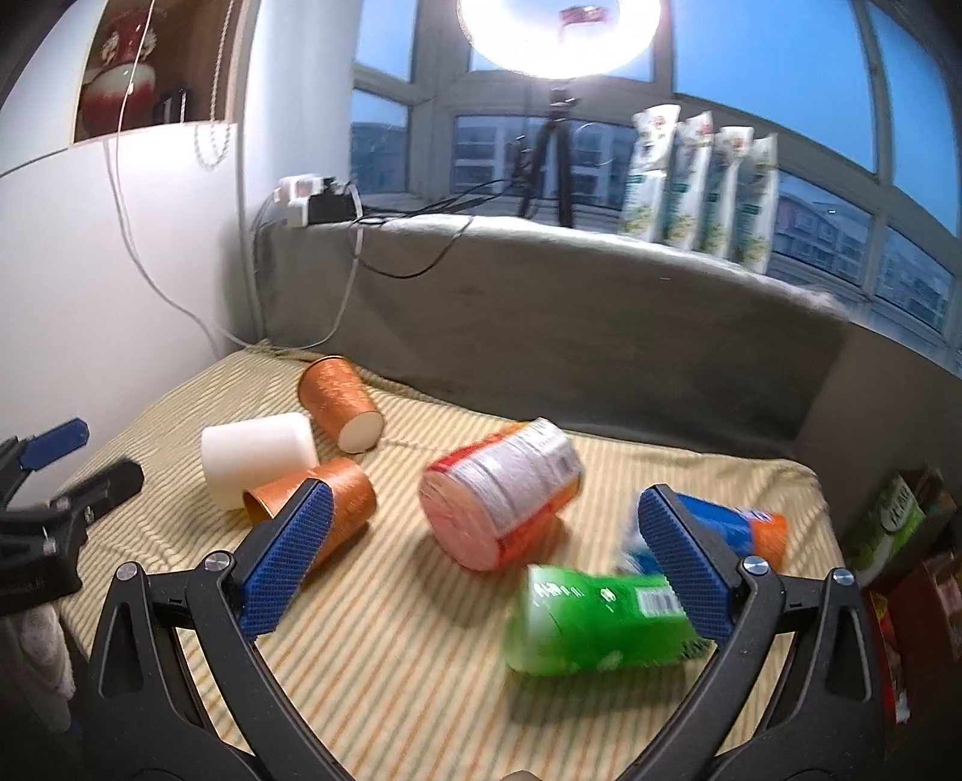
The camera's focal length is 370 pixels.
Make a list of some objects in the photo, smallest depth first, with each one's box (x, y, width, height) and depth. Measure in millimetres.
- green plastic bottle: [504, 565, 207, 111], 150 mm
- white cylinder: [201, 412, 118, 98], 235 mm
- orange paper cup: [244, 458, 133, 112], 240 mm
- orange paper cup: [298, 356, 86, 98], 333 mm
- white and green pouch: [701, 126, 52, 134], 376 mm
- black tripod: [518, 85, 60, 143], 386 mm
- white and green pouch: [733, 134, 46, 140], 390 mm
- white and green pouch: [664, 111, 50, 140], 404 mm
- white and green pouch: [619, 105, 61, 137], 439 mm

